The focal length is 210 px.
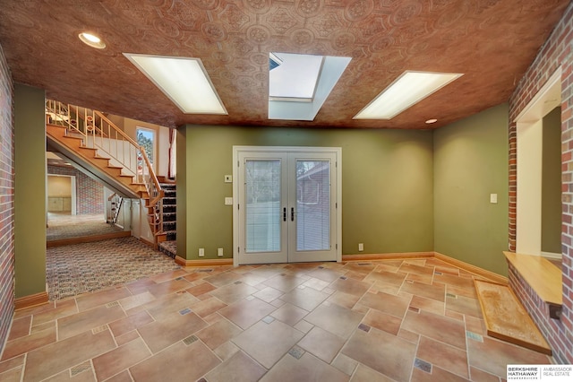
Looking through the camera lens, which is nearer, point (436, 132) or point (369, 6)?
point (369, 6)

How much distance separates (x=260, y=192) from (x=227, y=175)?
641mm

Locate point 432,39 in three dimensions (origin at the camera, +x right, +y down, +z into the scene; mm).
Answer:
(1088, -1121, 1590)

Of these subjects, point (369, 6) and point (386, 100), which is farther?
point (386, 100)

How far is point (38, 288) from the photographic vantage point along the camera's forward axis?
7.93ft

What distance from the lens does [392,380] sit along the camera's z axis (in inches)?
57.8

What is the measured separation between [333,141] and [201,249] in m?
2.98

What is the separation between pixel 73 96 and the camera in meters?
2.49

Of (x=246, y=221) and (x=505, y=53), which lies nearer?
(x=505, y=53)

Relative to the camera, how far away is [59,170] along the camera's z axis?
29.5ft

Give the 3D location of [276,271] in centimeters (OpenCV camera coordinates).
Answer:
(-16, 128, 343)

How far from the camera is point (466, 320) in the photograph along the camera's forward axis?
2.12 metres

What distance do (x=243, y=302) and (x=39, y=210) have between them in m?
2.52

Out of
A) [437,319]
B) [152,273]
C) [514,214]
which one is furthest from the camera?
[152,273]

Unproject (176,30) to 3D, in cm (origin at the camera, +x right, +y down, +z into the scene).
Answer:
(-77, -112, 150)

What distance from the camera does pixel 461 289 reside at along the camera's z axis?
276 cm

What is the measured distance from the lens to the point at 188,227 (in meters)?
3.61

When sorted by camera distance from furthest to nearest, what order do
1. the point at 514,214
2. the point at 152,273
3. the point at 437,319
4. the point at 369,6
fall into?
the point at 152,273, the point at 514,214, the point at 437,319, the point at 369,6

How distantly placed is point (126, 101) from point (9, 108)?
0.95 m

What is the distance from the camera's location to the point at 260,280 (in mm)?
3092

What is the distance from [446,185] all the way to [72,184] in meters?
13.9

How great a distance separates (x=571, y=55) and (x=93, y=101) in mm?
4421

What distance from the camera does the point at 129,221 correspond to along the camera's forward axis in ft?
19.9
